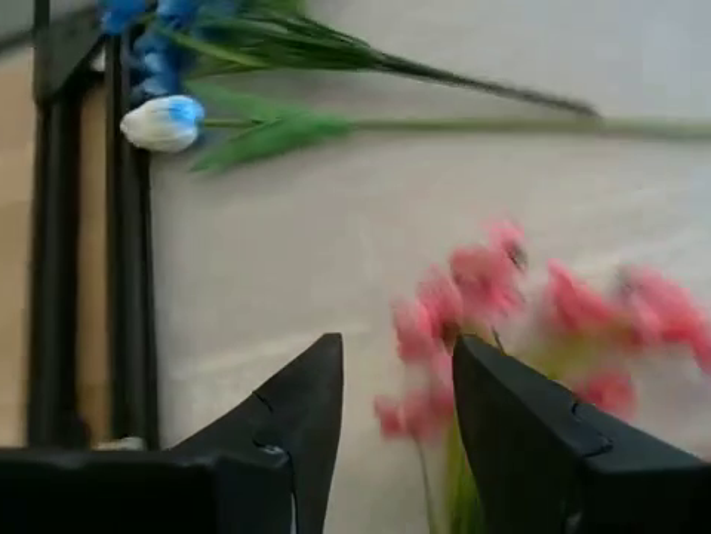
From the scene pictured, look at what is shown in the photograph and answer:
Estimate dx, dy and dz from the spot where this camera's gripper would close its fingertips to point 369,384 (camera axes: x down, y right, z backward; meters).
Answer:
(0.040, 0.001, -0.136)

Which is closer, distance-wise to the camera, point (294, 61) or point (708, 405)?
point (708, 405)

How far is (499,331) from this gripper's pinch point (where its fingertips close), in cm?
14.6

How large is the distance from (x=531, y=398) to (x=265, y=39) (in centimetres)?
30.4

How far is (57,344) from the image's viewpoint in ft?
0.896

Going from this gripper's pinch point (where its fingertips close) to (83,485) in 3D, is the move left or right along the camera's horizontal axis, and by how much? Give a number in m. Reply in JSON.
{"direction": "left", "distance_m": 0.026}

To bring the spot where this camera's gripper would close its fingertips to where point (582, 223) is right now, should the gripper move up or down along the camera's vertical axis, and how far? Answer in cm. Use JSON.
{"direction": "up", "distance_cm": 4.3}

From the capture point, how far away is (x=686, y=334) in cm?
22.4

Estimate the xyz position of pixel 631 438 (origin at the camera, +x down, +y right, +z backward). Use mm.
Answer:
(22, 36, -63)

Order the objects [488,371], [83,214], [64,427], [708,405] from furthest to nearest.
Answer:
[83,214] > [64,427] > [708,405] > [488,371]

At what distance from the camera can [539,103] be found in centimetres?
27.5

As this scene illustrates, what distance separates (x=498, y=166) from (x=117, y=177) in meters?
0.231

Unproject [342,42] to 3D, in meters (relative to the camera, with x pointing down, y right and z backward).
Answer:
(-0.142, -0.008, -0.304)

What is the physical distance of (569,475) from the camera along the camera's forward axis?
4.9cm

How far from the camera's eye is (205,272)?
0.285 metres

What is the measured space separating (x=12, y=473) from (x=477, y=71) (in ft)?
0.993

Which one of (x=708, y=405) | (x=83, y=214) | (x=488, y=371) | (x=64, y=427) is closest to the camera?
(x=488, y=371)

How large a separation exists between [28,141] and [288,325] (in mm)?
236

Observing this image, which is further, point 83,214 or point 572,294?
point 83,214

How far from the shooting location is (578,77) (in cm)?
27.5

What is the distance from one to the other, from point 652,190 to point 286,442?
0.254 meters

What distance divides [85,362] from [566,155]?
29.8 cm

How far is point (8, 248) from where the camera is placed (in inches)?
12.09

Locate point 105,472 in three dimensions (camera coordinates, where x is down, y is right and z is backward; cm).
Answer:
(1.5, -1.8, -3.4)

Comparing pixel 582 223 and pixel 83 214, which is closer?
pixel 582 223

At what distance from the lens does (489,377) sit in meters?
0.083

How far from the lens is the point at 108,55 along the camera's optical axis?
32.3 cm
